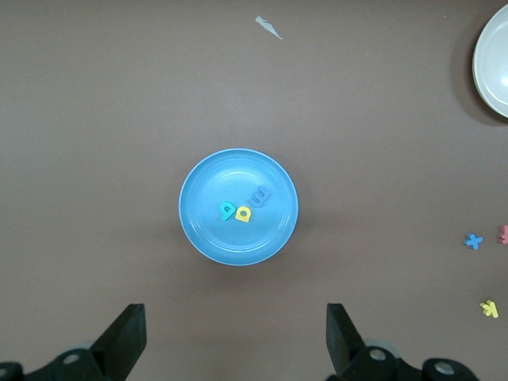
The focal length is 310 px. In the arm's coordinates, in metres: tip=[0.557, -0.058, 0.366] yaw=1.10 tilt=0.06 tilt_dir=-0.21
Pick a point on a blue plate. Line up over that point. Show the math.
Blue plate: at (239, 200)
Going straight down, the gripper lands at: (247, 200)
Gap right in the picture: about -0.013 m
Gap up in the picture: about 0.000 m
Picture right, in the arm's axes = (cos(yaw), sin(yaw)) = (cos(1.10), sin(1.10)) = (0.454, 0.891)
Picture up, in the arm's axes = (-sin(yaw), cos(yaw)) = (-0.891, 0.454)
Move = gap right * picture right + gap up * picture up = -0.013 * (0.454, 0.891) + 0.000 * (-0.891, 0.454) = (-0.006, -0.012) m
Goal = tip + move = (0.557, -0.058) + (-0.006, -0.012) = (0.551, -0.070) m
Length of the move = sqrt((-0.006)^2 + (-0.012)^2) = 0.013 m
Lined up to begin with (within 0.02 m)? 0.013 < 0.02, so yes
